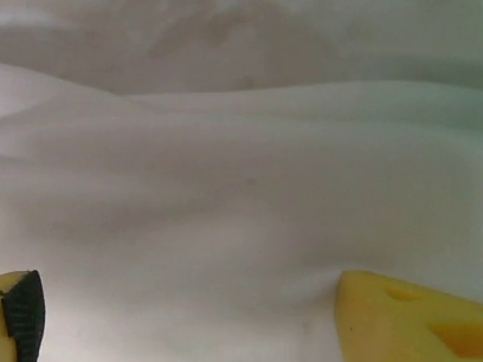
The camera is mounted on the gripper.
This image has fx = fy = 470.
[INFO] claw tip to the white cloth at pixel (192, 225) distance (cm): 2
